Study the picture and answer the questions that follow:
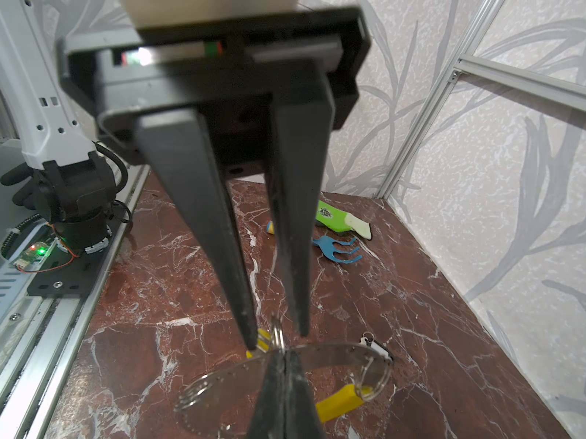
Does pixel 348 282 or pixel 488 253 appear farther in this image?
pixel 488 253

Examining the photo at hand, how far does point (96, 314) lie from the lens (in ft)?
1.07

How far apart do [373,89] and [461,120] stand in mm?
236

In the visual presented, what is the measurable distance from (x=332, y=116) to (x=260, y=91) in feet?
0.08

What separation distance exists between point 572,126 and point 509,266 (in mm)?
262

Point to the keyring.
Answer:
(334,355)

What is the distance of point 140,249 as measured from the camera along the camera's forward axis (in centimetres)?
42.2

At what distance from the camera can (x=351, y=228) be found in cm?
63.0

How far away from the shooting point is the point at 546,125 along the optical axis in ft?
1.65

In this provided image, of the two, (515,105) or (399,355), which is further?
(515,105)

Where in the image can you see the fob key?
[377, 348]

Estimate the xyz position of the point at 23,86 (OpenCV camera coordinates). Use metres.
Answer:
(-0.287, -0.133, 0.250)

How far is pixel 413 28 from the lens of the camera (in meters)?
0.61

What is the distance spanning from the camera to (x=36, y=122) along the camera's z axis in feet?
0.87

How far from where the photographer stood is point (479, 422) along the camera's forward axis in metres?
0.38

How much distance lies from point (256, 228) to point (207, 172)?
0.48 m

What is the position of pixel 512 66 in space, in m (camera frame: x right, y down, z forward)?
(0.458, -0.300, 0.543)

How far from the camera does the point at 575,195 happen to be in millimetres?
460

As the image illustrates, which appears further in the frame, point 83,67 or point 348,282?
point 348,282
